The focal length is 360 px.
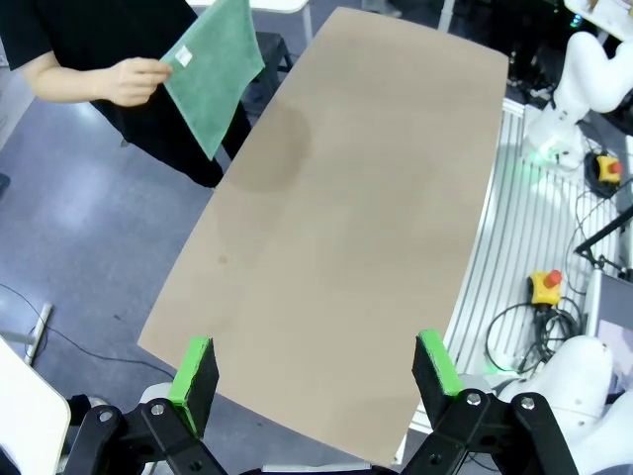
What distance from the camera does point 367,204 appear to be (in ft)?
2.593

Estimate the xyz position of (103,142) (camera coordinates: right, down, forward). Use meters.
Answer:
(-1.424, -0.689, 2.080)

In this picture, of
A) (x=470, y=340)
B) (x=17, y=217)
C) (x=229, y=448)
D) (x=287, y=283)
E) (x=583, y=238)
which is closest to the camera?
(x=287, y=283)

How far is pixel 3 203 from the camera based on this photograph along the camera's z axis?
2.037 m

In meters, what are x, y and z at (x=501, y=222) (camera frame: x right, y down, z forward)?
(0.521, -0.063, 0.900)

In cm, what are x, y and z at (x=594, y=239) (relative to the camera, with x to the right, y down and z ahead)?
(71.3, -1.2, 71.2)

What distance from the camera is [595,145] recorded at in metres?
0.958

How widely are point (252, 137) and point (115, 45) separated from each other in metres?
0.417

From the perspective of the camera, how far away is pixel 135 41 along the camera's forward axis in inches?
25.03

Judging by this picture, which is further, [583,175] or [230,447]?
[230,447]

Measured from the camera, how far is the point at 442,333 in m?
0.684

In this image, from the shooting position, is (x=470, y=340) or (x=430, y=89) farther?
(x=430, y=89)

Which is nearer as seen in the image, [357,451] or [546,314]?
[357,451]

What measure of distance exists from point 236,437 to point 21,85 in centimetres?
384.9

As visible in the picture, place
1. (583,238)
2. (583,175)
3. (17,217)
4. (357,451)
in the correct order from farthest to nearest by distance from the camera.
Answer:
(17,217), (583,175), (583,238), (357,451)

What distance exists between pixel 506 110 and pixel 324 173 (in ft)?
2.316

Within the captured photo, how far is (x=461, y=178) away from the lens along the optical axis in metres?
0.796

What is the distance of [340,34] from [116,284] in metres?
1.627

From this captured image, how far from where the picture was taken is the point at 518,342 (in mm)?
788

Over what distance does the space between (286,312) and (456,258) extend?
380 millimetres

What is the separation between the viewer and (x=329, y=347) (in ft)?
2.281

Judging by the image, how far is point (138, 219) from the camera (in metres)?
1.858

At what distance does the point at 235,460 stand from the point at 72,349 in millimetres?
1090
